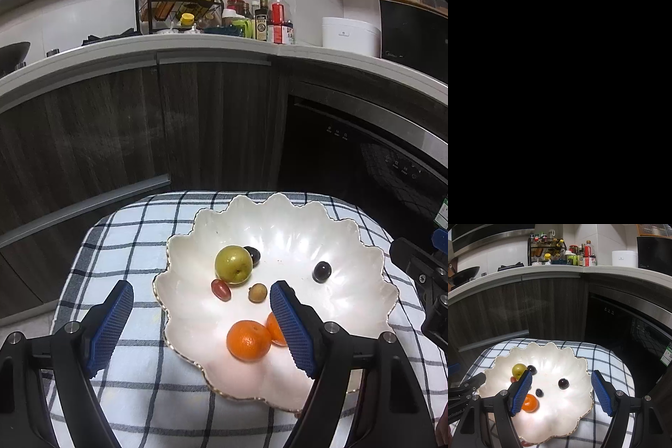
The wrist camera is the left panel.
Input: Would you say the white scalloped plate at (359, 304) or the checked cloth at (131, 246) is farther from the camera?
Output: The checked cloth, by depth.
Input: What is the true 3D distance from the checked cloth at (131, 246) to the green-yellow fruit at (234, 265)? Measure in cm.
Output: The distance is about 17.1 centimetres.
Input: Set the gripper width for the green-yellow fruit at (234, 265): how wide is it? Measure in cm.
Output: Best guess: 4.6 centimetres.
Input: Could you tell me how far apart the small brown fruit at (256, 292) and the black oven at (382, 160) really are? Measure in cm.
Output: Straight line: 46.6 centimetres.
